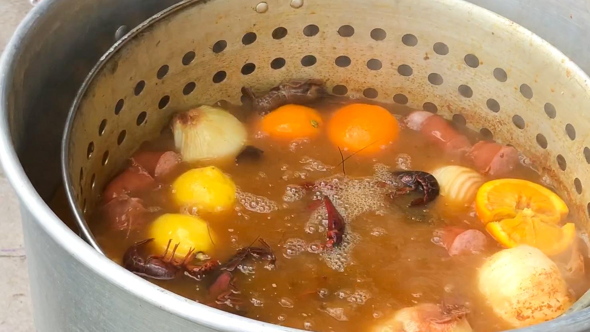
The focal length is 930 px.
### What's the straight distance from the sliced sausage piece @ column 460, row 240 over to the yellow lemon @ column 204, row 189? Measure in cm. Round it. Just the number.
23

### Which is more close to camera, pixel column 286, row 133 or the dark crayfish @ column 164, row 263?
dark crayfish @ column 164, row 263

### I'm checking: the peeled onion in broth @ column 524, row 286 further than 50 cm from the camera? (yes/no)
Yes

### Pixel column 217, row 80 — depth? Measure in cm. Round it. Just the number.
93

### Give me the range from the camera to the sliced sausage piece @ column 460, row 240. Measure in cm. Round it. Just the number.
82

